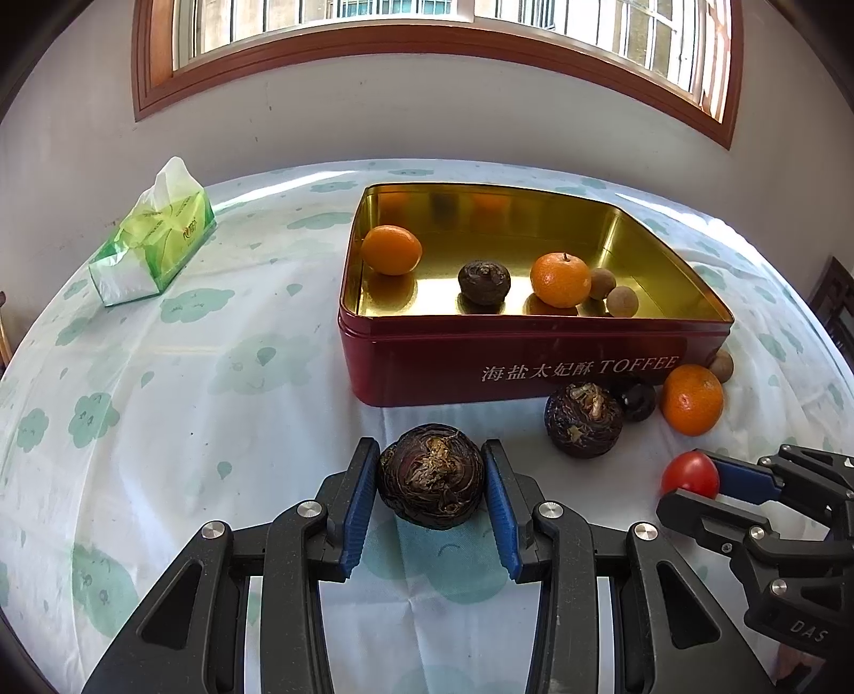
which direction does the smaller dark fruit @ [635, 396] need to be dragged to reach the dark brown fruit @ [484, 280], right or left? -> left
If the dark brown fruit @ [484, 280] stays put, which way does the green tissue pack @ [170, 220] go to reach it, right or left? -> right
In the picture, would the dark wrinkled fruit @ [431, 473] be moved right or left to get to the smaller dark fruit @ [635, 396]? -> right
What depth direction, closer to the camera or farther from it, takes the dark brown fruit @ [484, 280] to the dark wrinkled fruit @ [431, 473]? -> closer
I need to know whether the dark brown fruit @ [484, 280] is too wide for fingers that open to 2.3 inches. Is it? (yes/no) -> no
